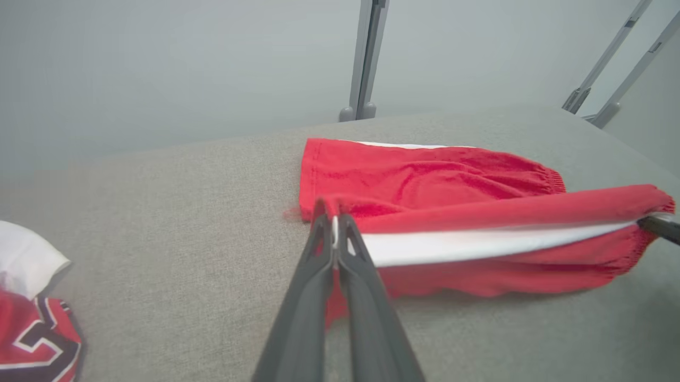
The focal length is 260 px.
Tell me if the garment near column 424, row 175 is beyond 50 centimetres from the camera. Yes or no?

No

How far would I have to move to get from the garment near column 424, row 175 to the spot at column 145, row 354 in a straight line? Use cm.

About 30.8 centimetres

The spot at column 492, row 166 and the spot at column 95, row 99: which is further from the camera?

The spot at column 95, row 99

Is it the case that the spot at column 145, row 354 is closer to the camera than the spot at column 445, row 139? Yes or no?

Yes

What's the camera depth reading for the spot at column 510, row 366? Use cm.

About 20.2 centimetres

